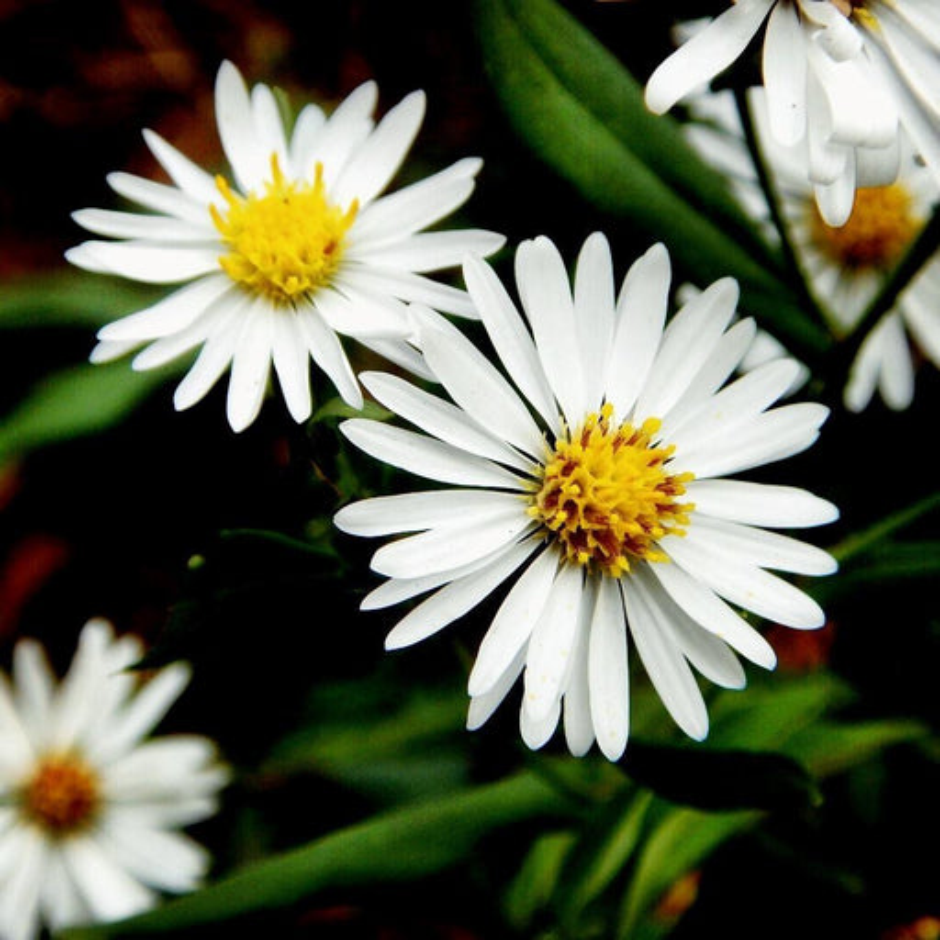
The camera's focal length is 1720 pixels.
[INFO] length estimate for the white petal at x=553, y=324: 1.0 centimeters
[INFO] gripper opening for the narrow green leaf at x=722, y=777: 0.3 centimeters
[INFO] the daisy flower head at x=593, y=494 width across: 2.9 centimeters
